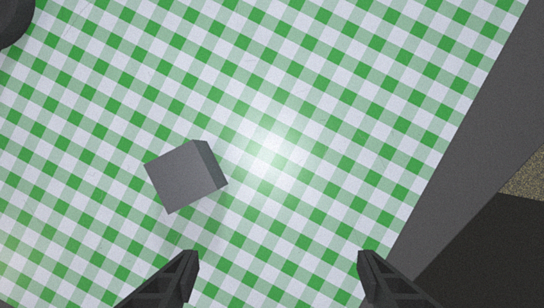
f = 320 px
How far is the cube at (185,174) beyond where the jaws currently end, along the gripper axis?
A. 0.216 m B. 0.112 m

B

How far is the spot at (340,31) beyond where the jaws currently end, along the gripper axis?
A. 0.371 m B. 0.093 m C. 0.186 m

C

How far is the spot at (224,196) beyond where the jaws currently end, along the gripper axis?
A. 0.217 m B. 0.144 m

B

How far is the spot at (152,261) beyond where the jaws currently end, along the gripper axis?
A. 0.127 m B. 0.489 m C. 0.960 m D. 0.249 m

A

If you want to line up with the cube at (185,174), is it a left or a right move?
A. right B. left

B

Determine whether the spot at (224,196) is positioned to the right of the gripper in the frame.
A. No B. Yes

A

